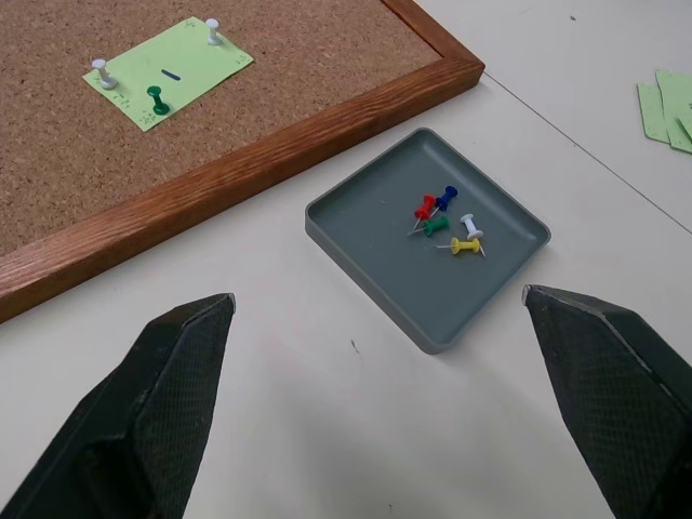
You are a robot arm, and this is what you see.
Which side of centre, right or left, is the only one the green note is present in?
Left.
Would shoving the green note leftward bring it closer to the middle of the picture?
No.
